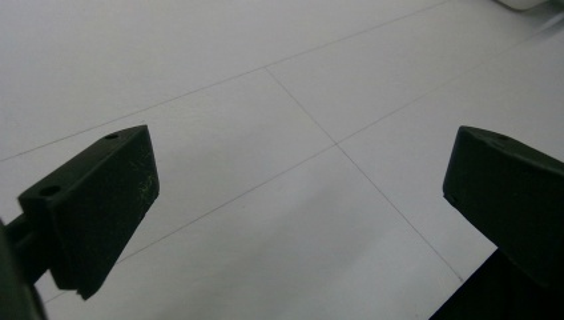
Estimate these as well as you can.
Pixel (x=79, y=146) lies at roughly 7 inches from the camera.
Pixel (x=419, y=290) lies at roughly 6 inches from the camera.
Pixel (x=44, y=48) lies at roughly 9 inches from the camera.
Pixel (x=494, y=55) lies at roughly 11 inches from the camera.
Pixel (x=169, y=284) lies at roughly 6 inches from the camera.
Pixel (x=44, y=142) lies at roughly 7 inches from the camera.
